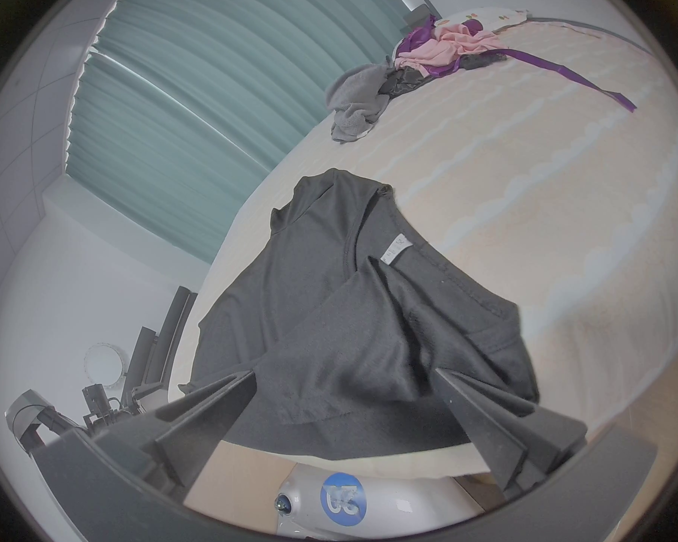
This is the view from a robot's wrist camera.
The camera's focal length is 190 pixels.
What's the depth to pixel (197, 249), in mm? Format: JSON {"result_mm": 2228}
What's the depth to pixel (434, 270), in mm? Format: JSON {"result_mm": 126}
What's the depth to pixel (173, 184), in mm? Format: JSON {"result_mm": 1535}
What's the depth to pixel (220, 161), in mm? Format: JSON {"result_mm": 1478}
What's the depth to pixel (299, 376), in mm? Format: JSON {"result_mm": 149}
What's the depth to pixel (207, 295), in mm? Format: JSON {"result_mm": 687}
